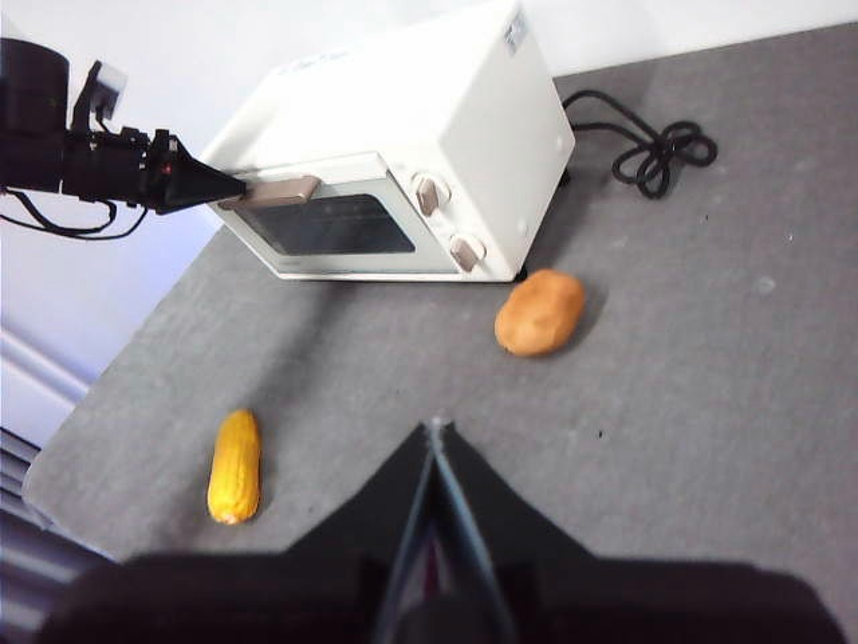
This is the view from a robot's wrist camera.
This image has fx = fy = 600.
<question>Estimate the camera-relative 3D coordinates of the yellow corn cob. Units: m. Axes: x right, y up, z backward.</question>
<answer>(-0.198, -0.158, -0.585)</answer>
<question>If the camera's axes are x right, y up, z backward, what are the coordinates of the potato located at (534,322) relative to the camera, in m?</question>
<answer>(0.080, -0.002, -0.513)</answer>
